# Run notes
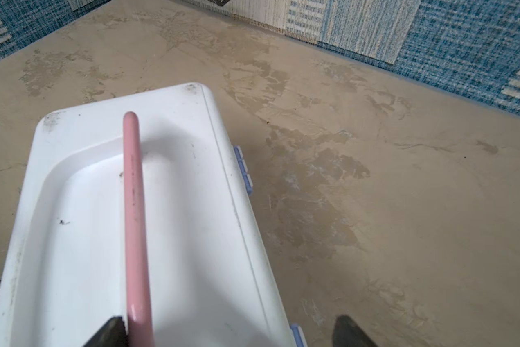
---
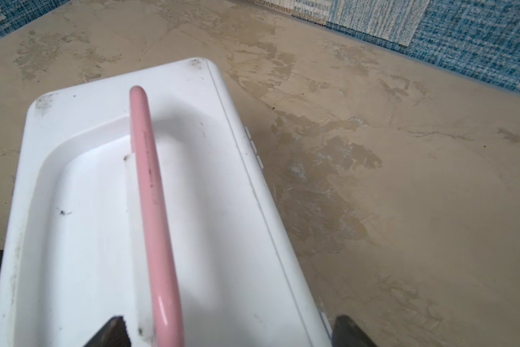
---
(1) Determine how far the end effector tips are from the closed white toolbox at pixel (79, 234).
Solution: The closed white toolbox at pixel (79, 234) is 0.098 m away.
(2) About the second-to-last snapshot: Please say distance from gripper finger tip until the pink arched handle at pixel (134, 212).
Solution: Distance is 0.058 m.
